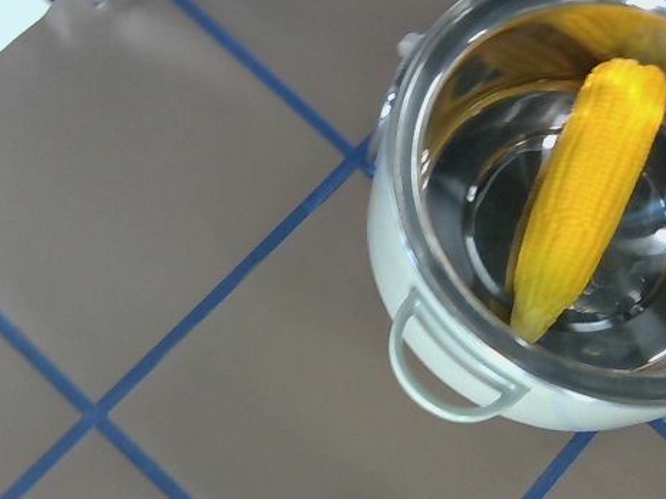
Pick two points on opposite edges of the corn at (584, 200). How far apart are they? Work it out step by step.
Actual size ≈ 5.0 cm
Edges: (539, 180), (620, 216)
Size in pixels = √((620 − 539)² + (216 − 180)²) = 89 px
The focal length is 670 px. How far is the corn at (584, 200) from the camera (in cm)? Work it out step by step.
Distance from the camera = focal length × actual size / size in pixels = 670 × 5.0 / 89 = 37.6 cm
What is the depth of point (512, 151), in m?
0.422
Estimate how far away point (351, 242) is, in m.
0.452
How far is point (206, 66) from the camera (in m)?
0.475
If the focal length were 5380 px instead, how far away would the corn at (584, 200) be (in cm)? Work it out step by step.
Distance from the camera = focal length × actual size / size in pixels = 5380 × 5.0 / 89 = 302.2 cm
